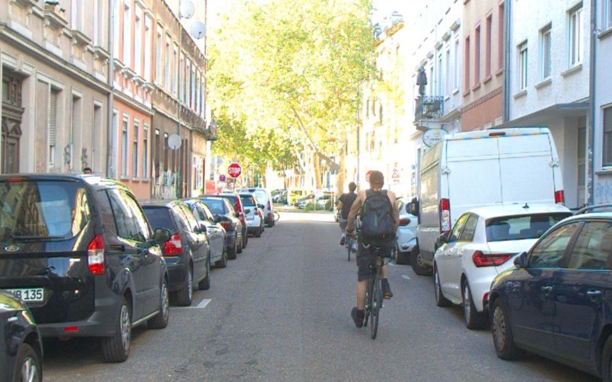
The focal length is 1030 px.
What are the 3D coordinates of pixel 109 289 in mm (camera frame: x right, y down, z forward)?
(-1760, 842, 9265)

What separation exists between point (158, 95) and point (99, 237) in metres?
32.4

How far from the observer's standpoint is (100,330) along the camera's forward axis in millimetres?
9094

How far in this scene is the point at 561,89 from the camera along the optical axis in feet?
79.8

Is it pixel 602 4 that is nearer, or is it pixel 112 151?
pixel 602 4

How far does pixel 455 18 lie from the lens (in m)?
41.6

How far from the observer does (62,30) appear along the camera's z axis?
24483 millimetres

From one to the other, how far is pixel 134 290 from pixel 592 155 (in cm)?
1353

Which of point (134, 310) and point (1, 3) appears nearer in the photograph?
point (134, 310)

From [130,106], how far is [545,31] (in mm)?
14461

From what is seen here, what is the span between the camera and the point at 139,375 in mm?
8846

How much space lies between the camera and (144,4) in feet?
119

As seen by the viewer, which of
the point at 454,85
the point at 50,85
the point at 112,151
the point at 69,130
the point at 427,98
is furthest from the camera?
the point at 427,98

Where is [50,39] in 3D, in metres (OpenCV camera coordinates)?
(-5.83, -3.31, 23.79)

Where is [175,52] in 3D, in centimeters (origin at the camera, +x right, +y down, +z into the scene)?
(-581, -591, 4619)

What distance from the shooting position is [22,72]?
21.5m

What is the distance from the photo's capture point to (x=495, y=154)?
646 inches

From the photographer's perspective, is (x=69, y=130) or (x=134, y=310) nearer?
(x=134, y=310)

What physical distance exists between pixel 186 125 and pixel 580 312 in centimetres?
4275

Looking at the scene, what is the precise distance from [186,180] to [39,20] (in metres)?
29.2

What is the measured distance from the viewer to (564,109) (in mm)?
22553

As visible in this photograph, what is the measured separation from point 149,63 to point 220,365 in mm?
30752

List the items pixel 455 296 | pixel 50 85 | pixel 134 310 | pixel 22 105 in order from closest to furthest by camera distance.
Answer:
pixel 134 310
pixel 455 296
pixel 22 105
pixel 50 85
